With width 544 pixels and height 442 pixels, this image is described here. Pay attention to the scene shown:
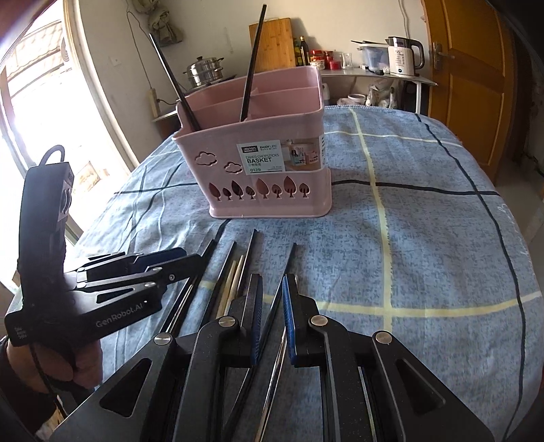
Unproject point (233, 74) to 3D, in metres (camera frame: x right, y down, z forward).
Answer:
(-0.287, -1.201, 1.297)

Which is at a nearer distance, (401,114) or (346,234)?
(346,234)

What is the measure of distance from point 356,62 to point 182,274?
1575 mm

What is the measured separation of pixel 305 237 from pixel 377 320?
4.00 inches

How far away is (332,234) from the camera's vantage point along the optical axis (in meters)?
0.193

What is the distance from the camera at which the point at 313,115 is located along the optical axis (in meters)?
0.141

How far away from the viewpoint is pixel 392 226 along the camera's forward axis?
7.07 inches

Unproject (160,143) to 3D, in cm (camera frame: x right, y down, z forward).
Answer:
(-84.1, -64.9, 135.3)

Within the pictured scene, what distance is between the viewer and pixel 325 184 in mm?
201

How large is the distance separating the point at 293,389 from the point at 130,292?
12.2cm

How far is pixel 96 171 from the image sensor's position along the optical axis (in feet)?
9.419

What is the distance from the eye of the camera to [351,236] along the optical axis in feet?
0.602

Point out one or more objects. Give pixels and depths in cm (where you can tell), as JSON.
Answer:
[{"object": "wooden door", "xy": [476, 85]}, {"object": "wooden board", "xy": [272, 41]}, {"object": "blue mottled cloth", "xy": [425, 238], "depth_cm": 15.9}, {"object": "lidded steamer pot", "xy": [204, 71], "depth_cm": 105.5}]

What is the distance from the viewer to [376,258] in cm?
16.3

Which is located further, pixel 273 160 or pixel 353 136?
pixel 353 136

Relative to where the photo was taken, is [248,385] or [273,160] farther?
[273,160]

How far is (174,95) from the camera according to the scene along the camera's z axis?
133.9cm

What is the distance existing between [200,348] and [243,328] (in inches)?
0.80
